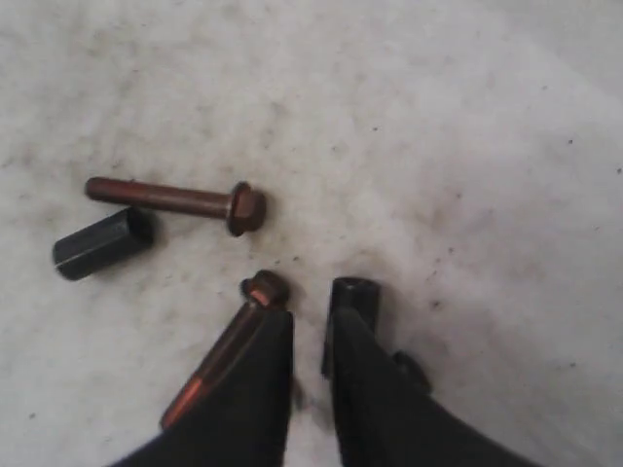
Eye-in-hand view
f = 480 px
[INFO] sensor-to-sleeve at (352, 293) distance: 166 millimetres
[INFO] point (350, 292) distance to camera: 166 millimetres
[INFO] lens-to-point (135, 109) distance: 195 millimetres
[INFO] distance camera to point (435, 104): 174 millimetres
[INFO] depth reading for point (556, 331): 169 millimetres
